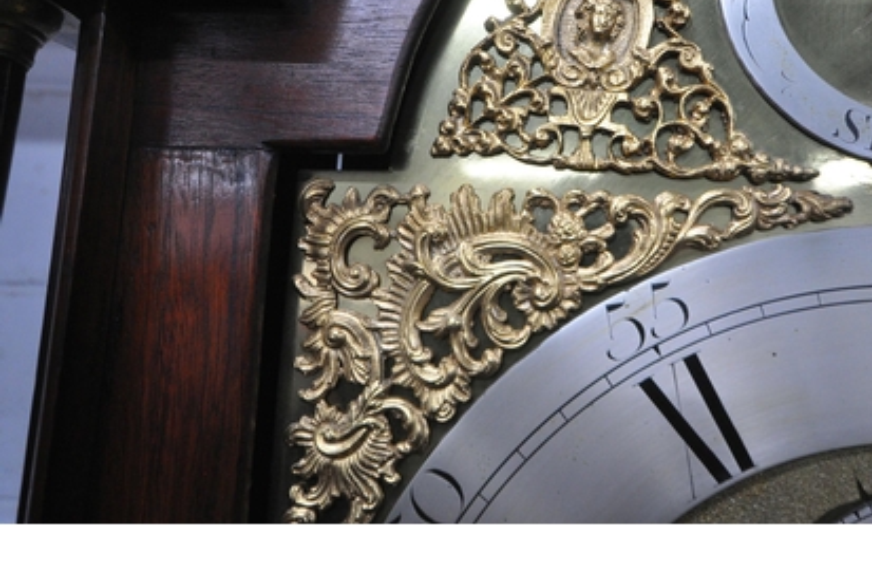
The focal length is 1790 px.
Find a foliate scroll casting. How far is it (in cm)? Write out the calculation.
Location: (465, 303)
Opposite edges: (292, 429), (845, 201)
Span in pixels = sqrt((845 - 292)^2 + (429 - 201)^2) = 598 px
Physical span ≈ 13.6 cm
Depth = focal length * physical span / span in pixels = 1790 * 13.6 / 598 = 40.7 cm
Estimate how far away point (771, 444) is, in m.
0.39
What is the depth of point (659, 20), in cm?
42.4
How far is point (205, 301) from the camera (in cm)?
40.0
